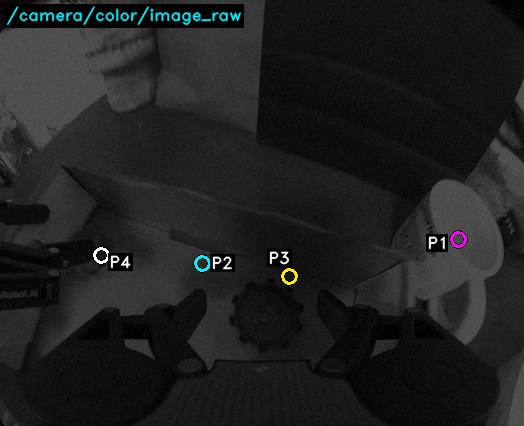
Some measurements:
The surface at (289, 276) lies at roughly 8.1 inches from the camera.
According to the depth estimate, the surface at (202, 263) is 8.2 inches from the camera.
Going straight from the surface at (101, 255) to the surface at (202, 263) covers 3.9 inches.
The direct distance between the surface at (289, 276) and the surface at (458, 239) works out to 7.3 inches.
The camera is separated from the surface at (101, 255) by 7.6 inches.
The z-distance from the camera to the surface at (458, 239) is 7.6 inches.
